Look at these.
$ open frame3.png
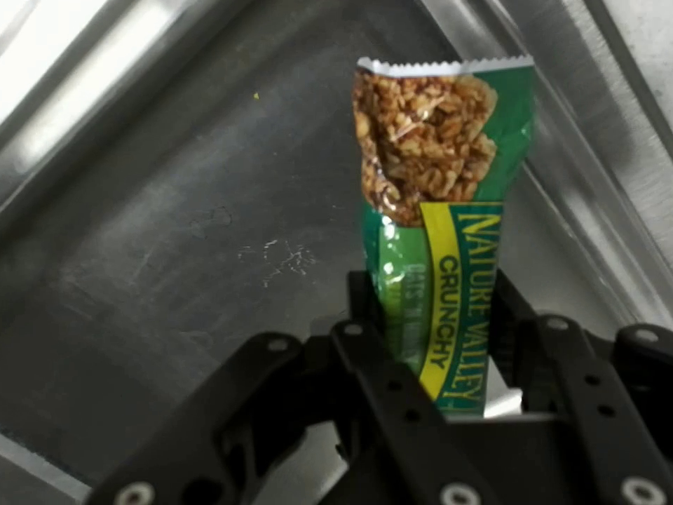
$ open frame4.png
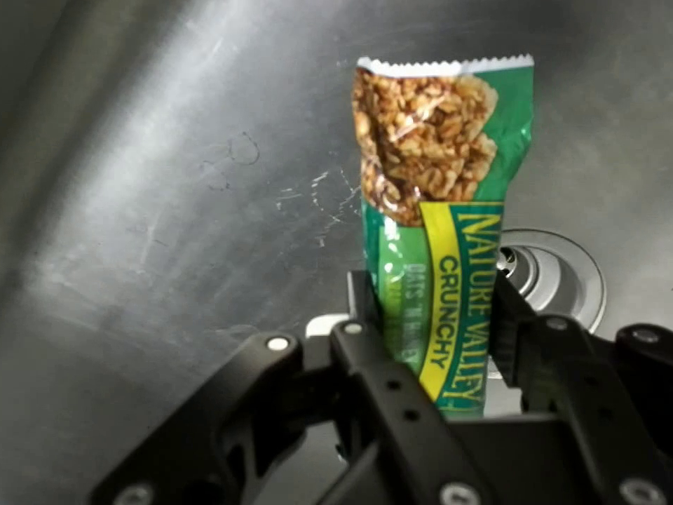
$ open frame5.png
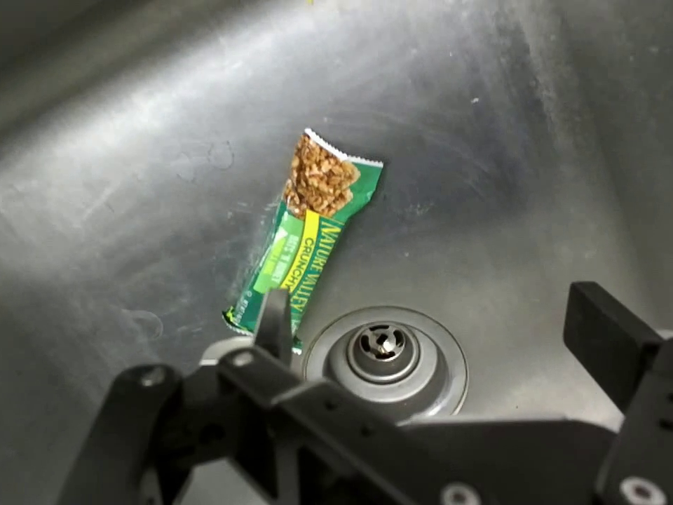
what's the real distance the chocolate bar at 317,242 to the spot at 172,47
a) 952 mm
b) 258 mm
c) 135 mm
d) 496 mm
c) 135 mm
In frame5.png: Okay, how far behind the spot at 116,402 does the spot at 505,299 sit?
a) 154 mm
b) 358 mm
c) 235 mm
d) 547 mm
c) 235 mm
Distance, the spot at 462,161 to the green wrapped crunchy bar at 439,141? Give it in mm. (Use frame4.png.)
8 mm
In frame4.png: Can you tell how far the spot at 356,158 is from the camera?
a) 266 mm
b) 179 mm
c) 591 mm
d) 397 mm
a) 266 mm
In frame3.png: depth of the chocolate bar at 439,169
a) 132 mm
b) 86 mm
a) 132 mm
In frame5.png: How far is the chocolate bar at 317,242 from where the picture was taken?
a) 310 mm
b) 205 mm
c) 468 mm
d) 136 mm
a) 310 mm
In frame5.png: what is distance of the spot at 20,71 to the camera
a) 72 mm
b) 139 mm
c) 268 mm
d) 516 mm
c) 268 mm
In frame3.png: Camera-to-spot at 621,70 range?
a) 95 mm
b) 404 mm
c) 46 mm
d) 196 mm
d) 196 mm
